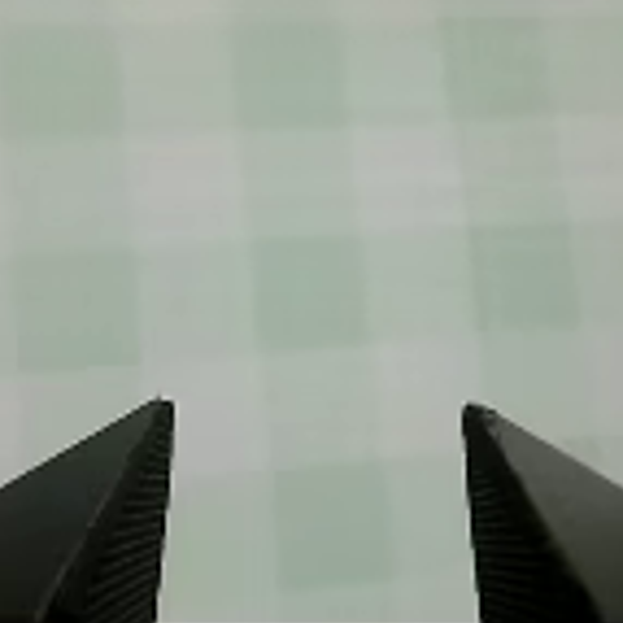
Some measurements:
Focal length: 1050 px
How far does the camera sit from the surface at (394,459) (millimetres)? Depth: 357 mm.
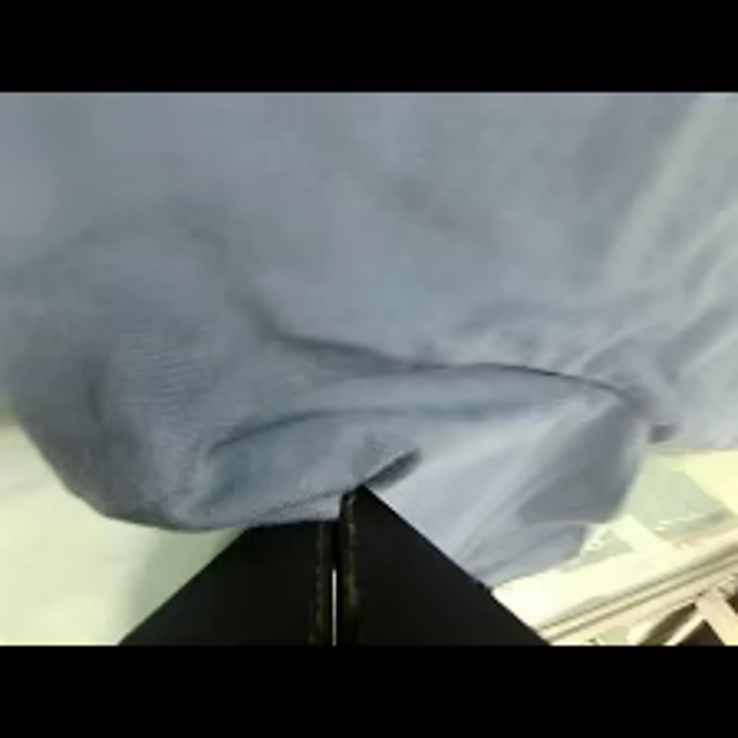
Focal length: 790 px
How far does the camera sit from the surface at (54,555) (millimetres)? Depth: 162 mm.
